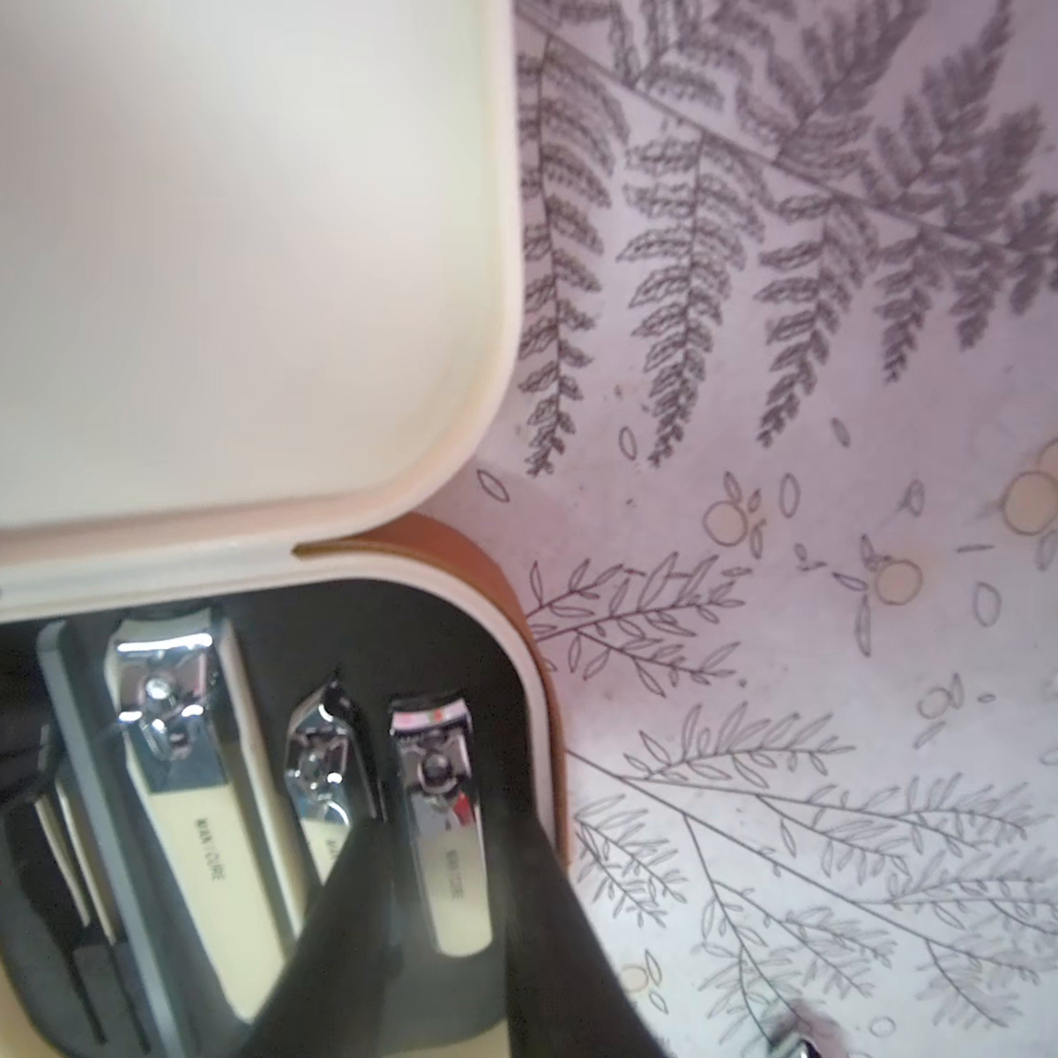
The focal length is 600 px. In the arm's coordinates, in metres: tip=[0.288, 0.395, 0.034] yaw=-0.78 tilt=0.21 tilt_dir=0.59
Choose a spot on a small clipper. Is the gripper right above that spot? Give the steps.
Small clipper: at (454, 892)
Spot straight below the gripper: (446, 859)
Offset right in the image ~ 0.001 m
Offset up in the image ~ -0.007 m
Image right, in the arm's axes = (cos(yaw), sin(yaw)) = (cos(-0.78), sin(-0.78)) = (0.711, -0.703)
Image up, in the arm's axes = (-sin(yaw), cos(yaw)) = (0.703, 0.711)
Move = offset right * image right + offset up * image up = 0.001 * (0.711, -0.703) + (-0.007) * (0.703, 0.711) = (-0.004, -0.006) m
New position = tip + move = (0.288, 0.395) + (-0.004, -0.006) = (0.284, 0.389) m
Distance to move = sqrt((-0.004)**2 + (-0.006)**2) = 0.007 m
Lined up (within 0.02 m)? 0.007 < 0.02, so yes
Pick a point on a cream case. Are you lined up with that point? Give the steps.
Cream case: at (63, 274)
Spot straight below the gripper: (446, 859)
Offset right in the image ~ -0.044 m
Offset up in the image ~ 0.082 m
Image right, in the arm's axes = (cos(yaw), sin(yaw)) = (cos(-0.78), sin(-0.78)) = (0.711, -0.703)
Image up, in the arm's axes = (-sin(yaw), cos(yaw)) = (0.703, 0.711)
Move = offset right * image right + offset up * image up = -0.044 * (0.711, -0.703) + 0.082 * (0.703, 0.711) = (0.026, 0.089) m
New position = tip + move = (0.288, 0.395) + (0.026, 0.089) = (0.314, 0.484) m
Distance to move = sqrt(0.026**2 + 0.089**2) = 0.093 m
Lined up (within 0.02 m)? 0.093 >= 0.02, so no
